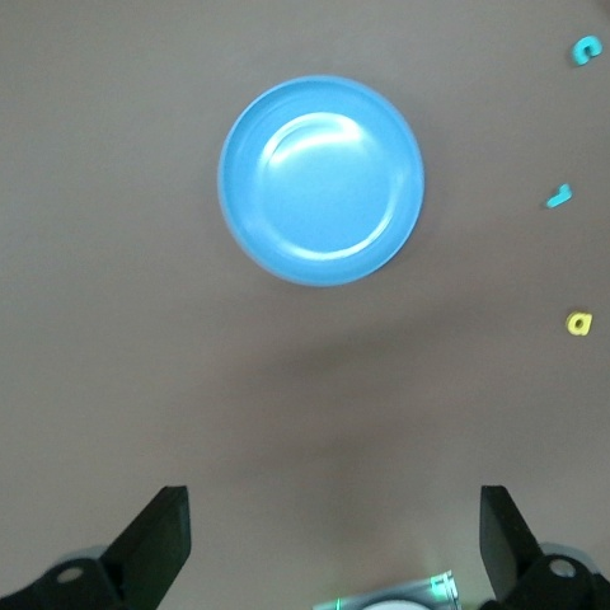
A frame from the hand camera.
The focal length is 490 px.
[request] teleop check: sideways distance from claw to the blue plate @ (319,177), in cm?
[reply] About 3.8 cm left.
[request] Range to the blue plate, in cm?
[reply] About 49.2 cm.
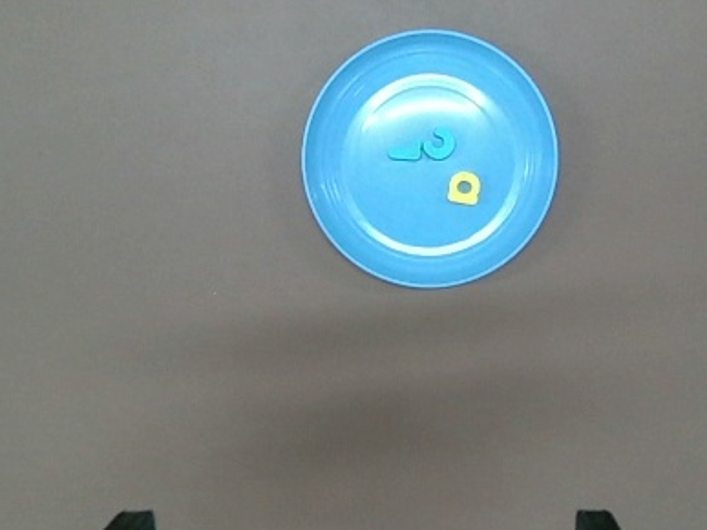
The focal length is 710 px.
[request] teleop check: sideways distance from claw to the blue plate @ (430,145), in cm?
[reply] About 2.3 cm right.
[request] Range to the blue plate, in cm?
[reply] About 55.9 cm.
